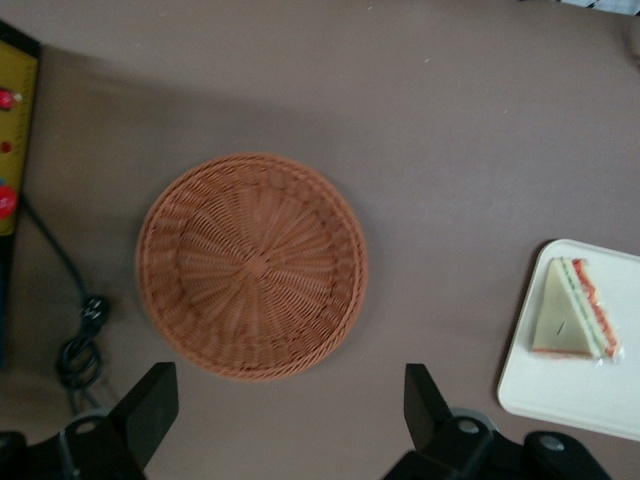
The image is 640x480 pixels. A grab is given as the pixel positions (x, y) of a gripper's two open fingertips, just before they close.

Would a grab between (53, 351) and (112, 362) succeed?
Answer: Yes

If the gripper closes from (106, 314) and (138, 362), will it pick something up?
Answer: No

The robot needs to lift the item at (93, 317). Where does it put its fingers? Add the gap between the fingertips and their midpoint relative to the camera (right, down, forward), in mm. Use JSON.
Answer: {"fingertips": [[55, 346], [112, 355]], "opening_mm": 82, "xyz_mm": [-343, 152, 553]}

